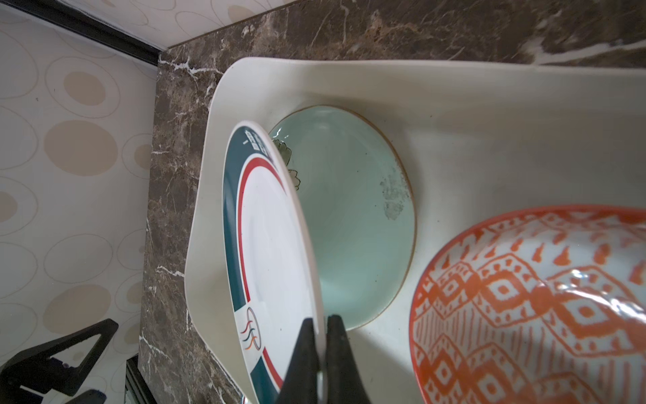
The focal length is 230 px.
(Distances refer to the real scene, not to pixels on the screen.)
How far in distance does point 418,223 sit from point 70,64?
666 millimetres

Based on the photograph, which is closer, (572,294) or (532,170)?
(572,294)

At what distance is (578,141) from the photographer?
0.132 m

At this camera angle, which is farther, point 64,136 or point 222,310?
point 64,136

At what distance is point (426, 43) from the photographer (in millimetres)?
180

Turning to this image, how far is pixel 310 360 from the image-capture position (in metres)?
0.069

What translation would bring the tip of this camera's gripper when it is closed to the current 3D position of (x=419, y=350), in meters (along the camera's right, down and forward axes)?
(0.049, 0.019, 0.017)

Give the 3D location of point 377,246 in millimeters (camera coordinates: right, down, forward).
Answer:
(45, 36, 188)

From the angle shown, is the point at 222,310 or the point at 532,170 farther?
the point at 222,310

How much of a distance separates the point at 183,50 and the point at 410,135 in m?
0.452

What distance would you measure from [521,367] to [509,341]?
1.1 centimetres

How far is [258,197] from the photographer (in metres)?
0.156

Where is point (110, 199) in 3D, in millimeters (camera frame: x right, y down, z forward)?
(-485, -2, 517)

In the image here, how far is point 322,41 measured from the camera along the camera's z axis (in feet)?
0.779

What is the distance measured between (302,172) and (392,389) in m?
0.200

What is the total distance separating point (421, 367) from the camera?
0.109 m

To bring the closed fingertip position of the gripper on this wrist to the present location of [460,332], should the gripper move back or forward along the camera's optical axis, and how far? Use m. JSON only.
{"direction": "forward", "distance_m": 0.030}

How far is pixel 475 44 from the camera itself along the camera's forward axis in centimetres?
16.1

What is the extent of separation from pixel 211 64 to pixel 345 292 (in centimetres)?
37.7

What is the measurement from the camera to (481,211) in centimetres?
15.6

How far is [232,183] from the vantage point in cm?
18.3

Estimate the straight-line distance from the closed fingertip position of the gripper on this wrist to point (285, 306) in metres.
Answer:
0.053

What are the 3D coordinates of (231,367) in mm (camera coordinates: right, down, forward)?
(-84, 144, 208)

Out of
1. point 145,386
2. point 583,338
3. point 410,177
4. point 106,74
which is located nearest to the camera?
point 583,338

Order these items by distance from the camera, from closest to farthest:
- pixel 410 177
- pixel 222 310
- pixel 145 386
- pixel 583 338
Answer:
pixel 583 338
pixel 410 177
pixel 222 310
pixel 145 386

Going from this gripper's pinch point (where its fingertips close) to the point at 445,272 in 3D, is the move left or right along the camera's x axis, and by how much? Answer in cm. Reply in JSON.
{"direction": "right", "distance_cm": 6.0}

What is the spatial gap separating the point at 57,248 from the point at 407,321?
67.6 centimetres
